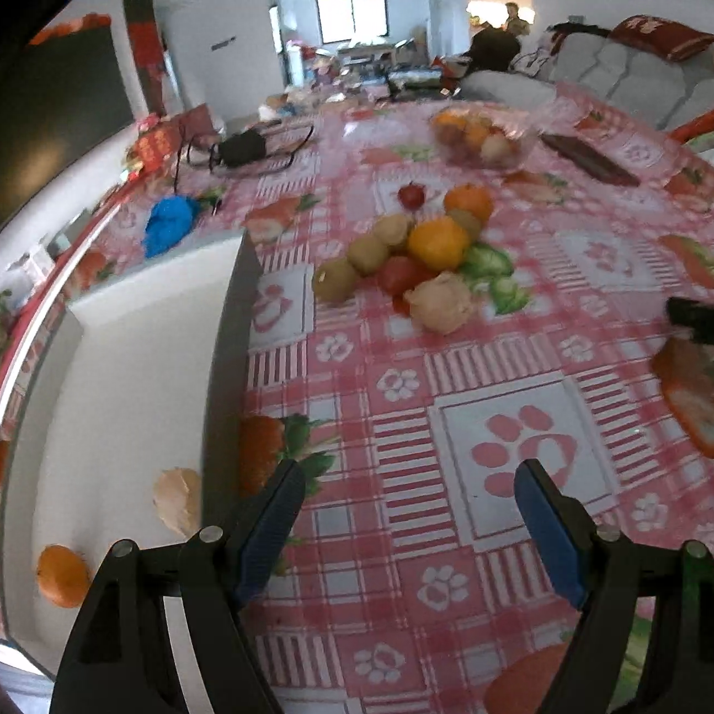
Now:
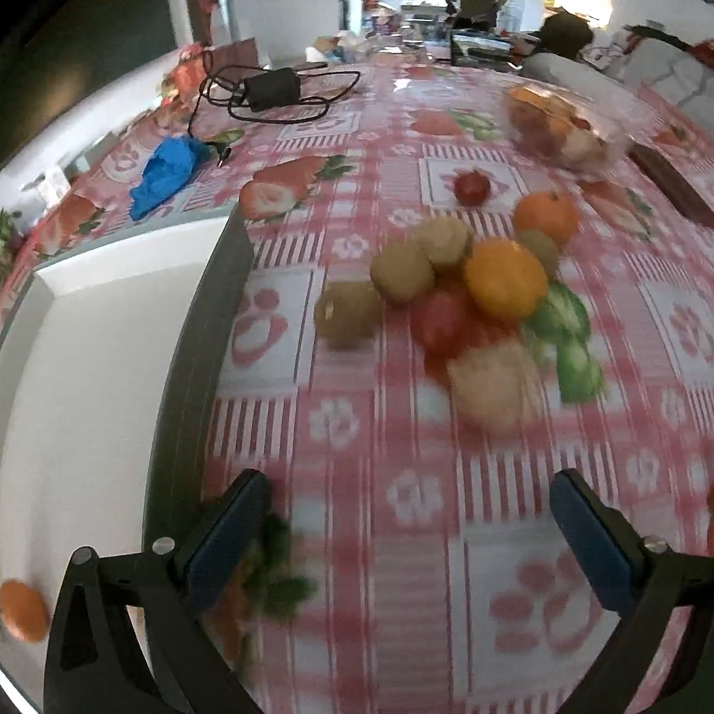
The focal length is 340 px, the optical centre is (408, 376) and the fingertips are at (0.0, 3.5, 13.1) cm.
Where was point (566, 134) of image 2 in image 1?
[483, 141]
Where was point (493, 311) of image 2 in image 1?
[433, 264]
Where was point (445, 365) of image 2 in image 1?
[403, 295]
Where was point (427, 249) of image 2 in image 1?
[381, 237]
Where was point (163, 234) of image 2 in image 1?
[188, 258]
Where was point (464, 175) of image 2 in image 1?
[404, 187]
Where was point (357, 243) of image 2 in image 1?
[334, 245]
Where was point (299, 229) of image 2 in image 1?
[290, 245]
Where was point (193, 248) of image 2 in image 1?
[214, 267]
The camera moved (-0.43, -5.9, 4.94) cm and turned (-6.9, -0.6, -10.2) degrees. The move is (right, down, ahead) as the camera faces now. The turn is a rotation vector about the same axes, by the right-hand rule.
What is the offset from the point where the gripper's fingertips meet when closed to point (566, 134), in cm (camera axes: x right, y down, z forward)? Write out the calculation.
In image 1: (483, 141)
Lens distortion: too large to triangulate
Depth ≈ 19.5 cm
Right of the camera ≈ 12.5 cm
Down from the camera ≈ -19.0 cm
Offset = (right, down, depth) - fingertips = (12.5, -19.0, 19.5) - (0.0, 3.5, 13.1) = (12.5, -22.5, 6.4) cm
Would the fingertips close on that exact spot? no
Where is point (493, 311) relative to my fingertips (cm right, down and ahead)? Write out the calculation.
In image 1: (433, 264)
Lens distortion: small
Without the rotation = (433, 264) rotated by (6.9, 0.6, 10.2) degrees = (462, 224)
Disparity in y = 224 - 311 = -87 px
Pixels from centre = 224 - 376 = -152 px
Depth = (focal length × move down - pixels from centre × move ahead) / disparity = (340 × (-5.9) - (-152) × 4.94) / (-87) = (-2006 - (-750.88)) / (-87) = -1255.12 / (-87) = 14.4 cm
Right of the camera ≈ 3.8 cm
Down from the camera ≈ -2.9 cm
Offset = (right, down, depth) - fingertips = (3.8, -2.9, 14.4) - (0.0, 3.5, 13.1) = (3.8, -6.4, 1.3) cm
Would the fingertips close on that exact spot? no
